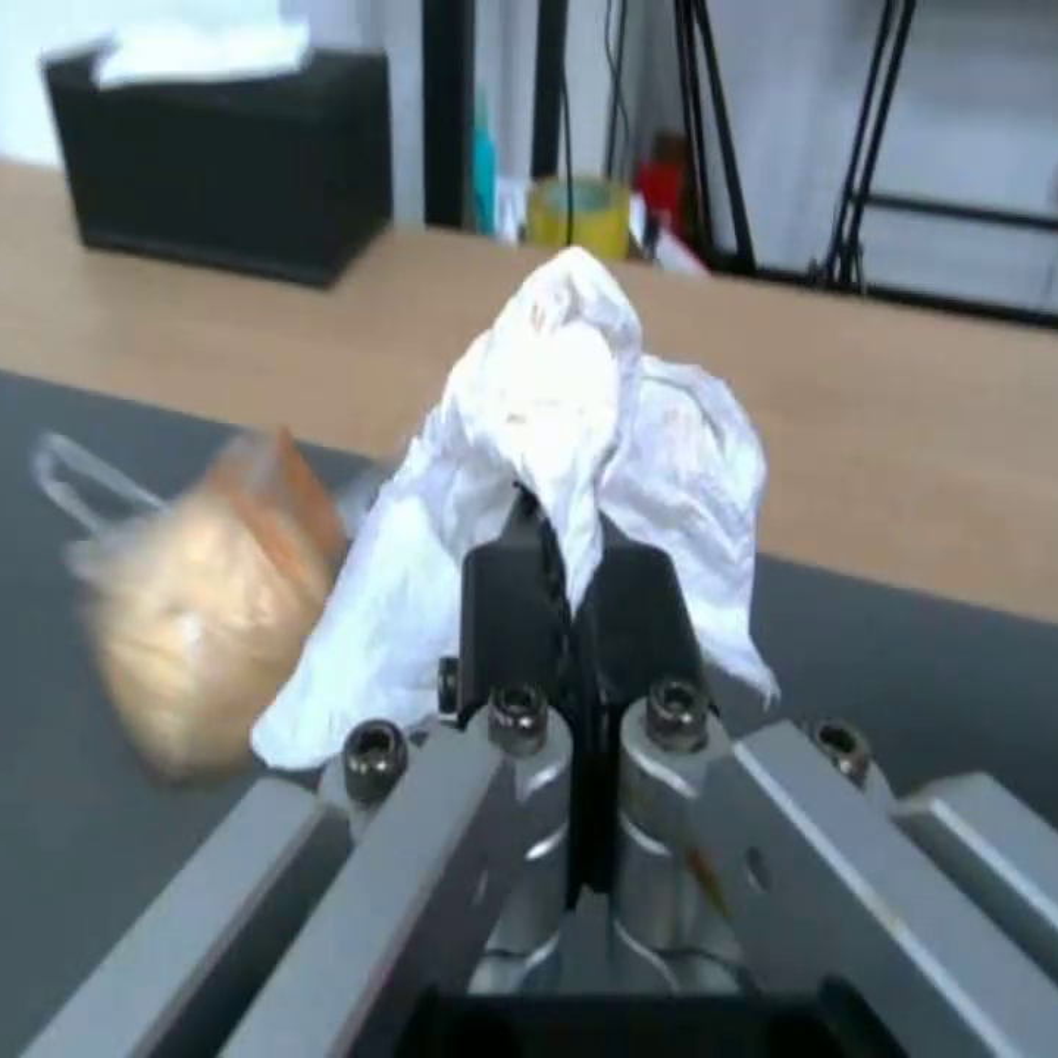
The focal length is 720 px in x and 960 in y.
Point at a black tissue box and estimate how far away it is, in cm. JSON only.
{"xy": [260, 178], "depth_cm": 47.9}
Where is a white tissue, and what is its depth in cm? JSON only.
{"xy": [166, 49], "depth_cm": 47.3}
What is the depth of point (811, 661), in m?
0.272
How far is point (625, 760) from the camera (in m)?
0.094
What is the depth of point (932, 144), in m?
2.315
